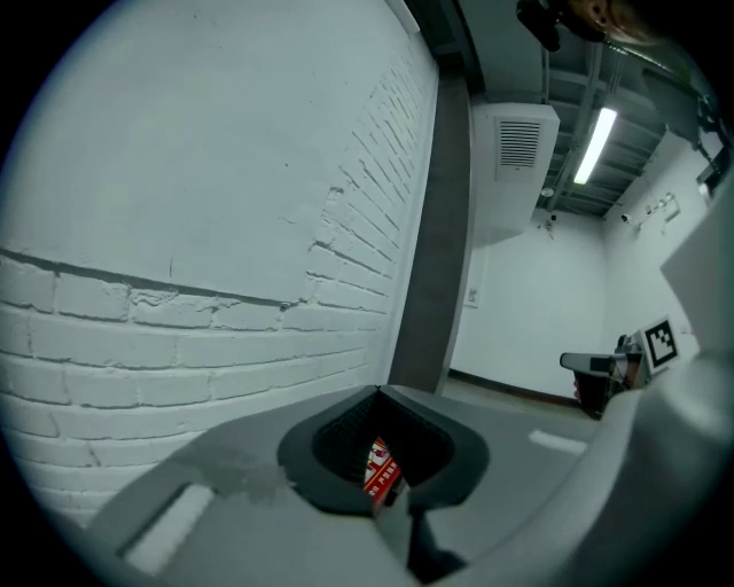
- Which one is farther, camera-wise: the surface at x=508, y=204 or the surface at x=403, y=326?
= surface at x=508, y=204
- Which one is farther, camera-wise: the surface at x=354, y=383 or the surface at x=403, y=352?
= surface at x=403, y=352
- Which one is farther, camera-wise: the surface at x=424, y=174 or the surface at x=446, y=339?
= surface at x=424, y=174
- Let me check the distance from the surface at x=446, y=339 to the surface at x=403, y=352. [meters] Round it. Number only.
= 0.18
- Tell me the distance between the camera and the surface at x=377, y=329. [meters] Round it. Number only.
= 0.61
